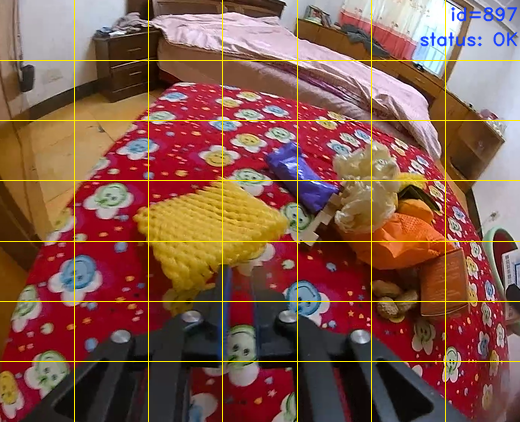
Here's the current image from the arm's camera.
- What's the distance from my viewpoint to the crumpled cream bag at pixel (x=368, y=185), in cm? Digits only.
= 17
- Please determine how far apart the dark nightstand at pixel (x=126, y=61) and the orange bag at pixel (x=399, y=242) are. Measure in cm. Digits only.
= 181
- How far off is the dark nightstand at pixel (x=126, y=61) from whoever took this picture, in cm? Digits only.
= 118
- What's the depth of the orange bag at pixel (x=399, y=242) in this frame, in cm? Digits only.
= 17
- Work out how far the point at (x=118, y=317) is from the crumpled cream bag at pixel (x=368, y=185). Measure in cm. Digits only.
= 20
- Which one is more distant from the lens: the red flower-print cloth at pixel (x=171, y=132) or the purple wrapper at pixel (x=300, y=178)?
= red flower-print cloth
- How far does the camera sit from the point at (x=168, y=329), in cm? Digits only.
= 7
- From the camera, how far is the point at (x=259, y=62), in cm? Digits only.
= 101
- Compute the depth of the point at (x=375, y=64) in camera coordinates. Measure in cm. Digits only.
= 240
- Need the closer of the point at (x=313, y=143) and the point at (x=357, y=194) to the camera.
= point at (x=357, y=194)
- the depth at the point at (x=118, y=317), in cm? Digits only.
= 11
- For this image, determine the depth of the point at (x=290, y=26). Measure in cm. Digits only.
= 267
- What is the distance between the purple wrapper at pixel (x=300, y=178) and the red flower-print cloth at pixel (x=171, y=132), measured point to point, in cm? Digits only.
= 15
